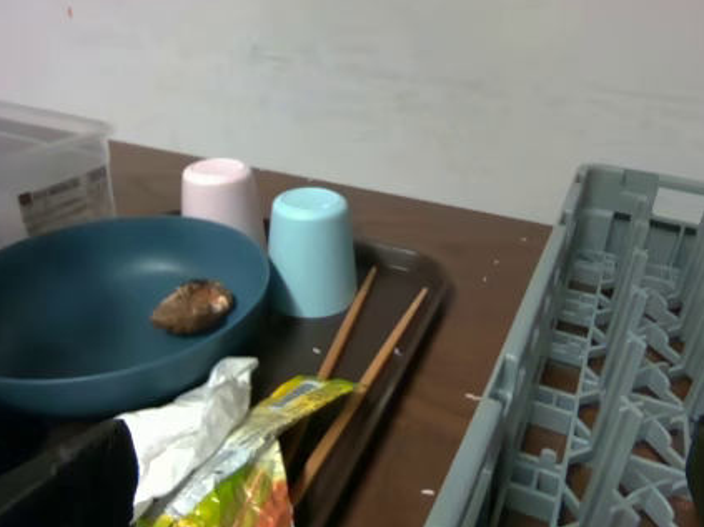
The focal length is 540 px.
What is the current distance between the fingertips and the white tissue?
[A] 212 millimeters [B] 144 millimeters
[A]
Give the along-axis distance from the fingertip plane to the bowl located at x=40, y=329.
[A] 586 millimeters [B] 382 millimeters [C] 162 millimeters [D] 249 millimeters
[D]
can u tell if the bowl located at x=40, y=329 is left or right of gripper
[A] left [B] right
[A]
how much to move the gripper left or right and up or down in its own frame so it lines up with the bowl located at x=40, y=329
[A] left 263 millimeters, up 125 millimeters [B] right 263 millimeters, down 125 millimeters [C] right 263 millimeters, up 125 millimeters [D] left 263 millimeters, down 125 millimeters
[D]
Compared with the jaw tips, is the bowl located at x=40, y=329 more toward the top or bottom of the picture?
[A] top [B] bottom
[A]
